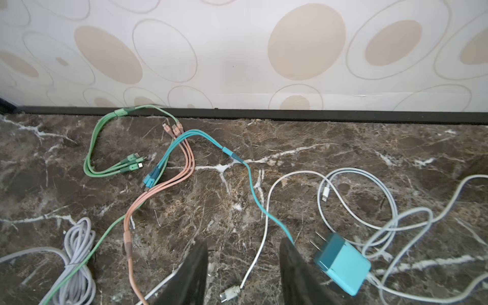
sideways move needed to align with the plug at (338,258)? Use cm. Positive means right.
10.7
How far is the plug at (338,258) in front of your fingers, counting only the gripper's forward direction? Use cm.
5.7
